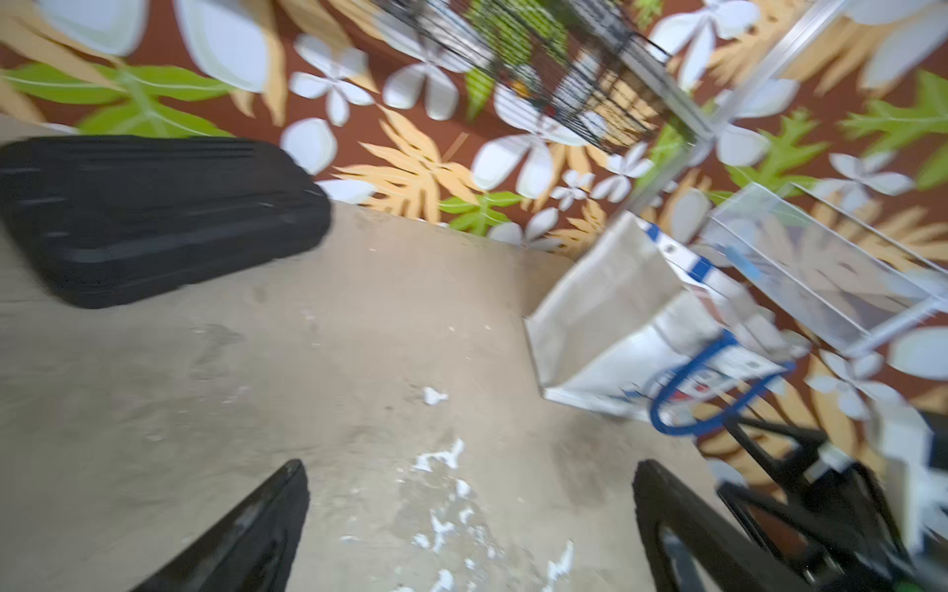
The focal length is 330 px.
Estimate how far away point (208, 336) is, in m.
0.306
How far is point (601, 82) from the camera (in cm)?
55.9
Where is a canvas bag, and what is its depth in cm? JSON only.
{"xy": [647, 325], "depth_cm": 40.4}
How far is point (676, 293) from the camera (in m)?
0.376
